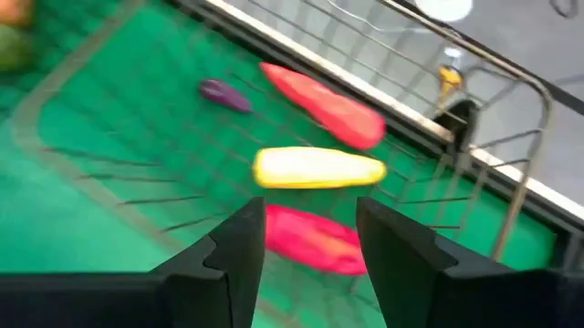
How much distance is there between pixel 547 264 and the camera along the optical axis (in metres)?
0.29

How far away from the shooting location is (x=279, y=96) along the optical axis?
32.5cm

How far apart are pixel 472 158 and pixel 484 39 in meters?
1.46

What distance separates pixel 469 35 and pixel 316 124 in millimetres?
1485

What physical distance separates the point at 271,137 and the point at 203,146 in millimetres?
70

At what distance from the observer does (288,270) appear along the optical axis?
0.901 feet

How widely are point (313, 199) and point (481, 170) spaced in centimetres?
17.4

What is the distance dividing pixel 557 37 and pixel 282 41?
1.77 m

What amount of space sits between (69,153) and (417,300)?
33.7 cm

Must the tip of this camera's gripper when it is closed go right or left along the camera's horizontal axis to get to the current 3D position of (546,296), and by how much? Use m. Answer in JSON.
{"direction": "right", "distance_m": 0.025}

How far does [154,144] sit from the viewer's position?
302mm

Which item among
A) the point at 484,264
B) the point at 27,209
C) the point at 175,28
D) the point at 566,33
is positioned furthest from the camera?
the point at 566,33

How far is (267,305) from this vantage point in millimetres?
264

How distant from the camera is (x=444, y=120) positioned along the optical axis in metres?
0.30

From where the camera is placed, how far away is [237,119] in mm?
314

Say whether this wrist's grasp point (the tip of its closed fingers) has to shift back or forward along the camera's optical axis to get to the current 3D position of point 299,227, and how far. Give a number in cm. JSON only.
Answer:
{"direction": "forward", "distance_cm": 14.5}

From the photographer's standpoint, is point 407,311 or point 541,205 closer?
point 407,311

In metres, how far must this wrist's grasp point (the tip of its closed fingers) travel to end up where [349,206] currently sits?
0.19

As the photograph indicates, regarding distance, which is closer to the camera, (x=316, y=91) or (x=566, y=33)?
(x=316, y=91)

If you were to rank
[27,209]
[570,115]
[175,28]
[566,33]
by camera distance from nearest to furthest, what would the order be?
1. [27,209]
2. [175,28]
3. [570,115]
4. [566,33]

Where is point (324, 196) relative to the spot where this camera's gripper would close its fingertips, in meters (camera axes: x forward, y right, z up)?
(0.188, 0.022, -0.016)

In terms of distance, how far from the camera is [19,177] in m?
0.28

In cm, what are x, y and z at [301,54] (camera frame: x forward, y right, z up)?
(32.8, 1.1, 12.0)

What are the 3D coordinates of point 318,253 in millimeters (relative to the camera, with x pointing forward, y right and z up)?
(251, 23, -77)

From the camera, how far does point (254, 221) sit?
8.3cm

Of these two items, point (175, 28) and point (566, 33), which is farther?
point (566, 33)

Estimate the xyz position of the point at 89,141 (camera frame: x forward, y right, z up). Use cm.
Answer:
(29.7, -20.3, 2.1)
